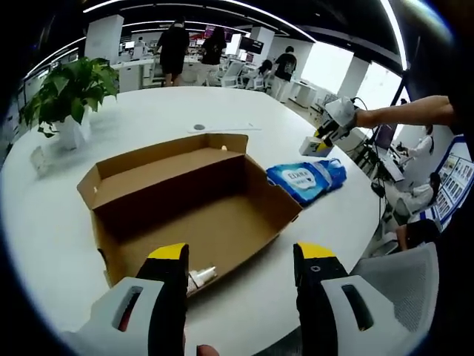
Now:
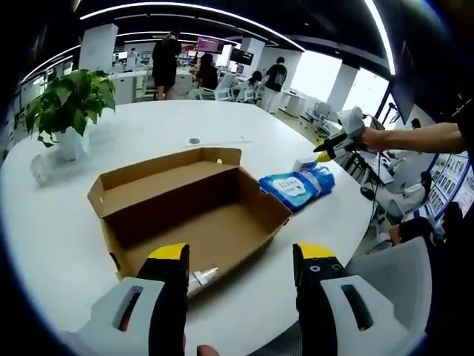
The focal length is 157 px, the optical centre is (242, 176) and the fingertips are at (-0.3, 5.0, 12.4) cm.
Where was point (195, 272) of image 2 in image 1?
[191, 272]
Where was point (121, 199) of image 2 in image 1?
[114, 188]
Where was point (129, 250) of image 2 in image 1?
[124, 244]
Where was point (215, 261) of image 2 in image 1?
[214, 260]
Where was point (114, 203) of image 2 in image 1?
[107, 193]
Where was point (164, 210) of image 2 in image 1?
[161, 201]
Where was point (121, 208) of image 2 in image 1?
[115, 199]
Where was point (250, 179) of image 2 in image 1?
[257, 168]
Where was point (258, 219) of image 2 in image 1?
[265, 213]
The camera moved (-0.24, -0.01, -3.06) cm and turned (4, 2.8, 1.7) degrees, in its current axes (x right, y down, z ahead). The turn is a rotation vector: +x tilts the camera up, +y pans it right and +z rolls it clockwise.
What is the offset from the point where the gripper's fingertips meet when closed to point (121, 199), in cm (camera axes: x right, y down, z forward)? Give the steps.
In image 1: (114, 188)
Lens distortion: too large to triangulate
Depth ≈ 21.8 cm
Right of the camera ≈ -21.9 cm
Down from the camera ≈ 4.0 cm
From the fingertips = (right, down, depth) − fingertips = (-21.9, 4.0, 21.8) − (-0.3, 5.0, 12.4) = (-21.6, -1.0, 9.4) cm
Between the fingers? no
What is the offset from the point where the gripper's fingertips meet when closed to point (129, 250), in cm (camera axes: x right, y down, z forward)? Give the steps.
In image 1: (124, 244)
Lens distortion: too large to triangulate
Depth ≈ 20.9 cm
Right of the camera ≈ -20.7 cm
Down from the camera ≈ 13.5 cm
From the fingertips = (right, down, depth) − fingertips = (-20.7, 13.5, 20.9) − (-0.3, 5.0, 12.4) = (-20.4, 8.5, 8.5) cm
Between the fingers? no
